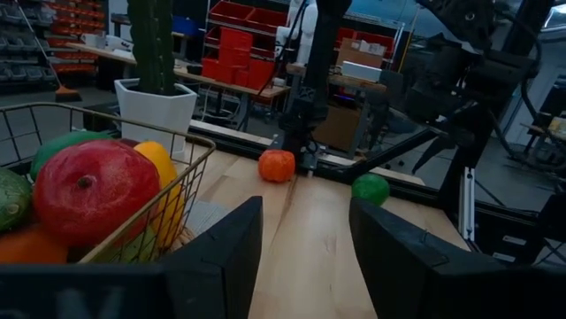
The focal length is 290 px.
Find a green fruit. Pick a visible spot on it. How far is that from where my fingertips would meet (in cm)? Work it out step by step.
Where the fingertips would meet: at (311, 212), depth ≈ 11.0 cm
Green fruit: at (370, 186), depth ≈ 54.7 cm
Forward = object depth - fingertip depth = 54.7 - 11.0 = 43.7 cm
Right of the fingertips ≈ 15.3 cm
Down from the fingertips ≈ 2.7 cm
Distance = √(forward² + right² + down²) = √(43.7² + 15.3² + 2.7²) = 46.4 cm
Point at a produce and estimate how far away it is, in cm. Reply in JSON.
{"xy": [97, 182], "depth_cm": 20.2}
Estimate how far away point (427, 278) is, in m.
0.061
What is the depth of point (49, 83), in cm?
342.7
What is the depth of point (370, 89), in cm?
228.6
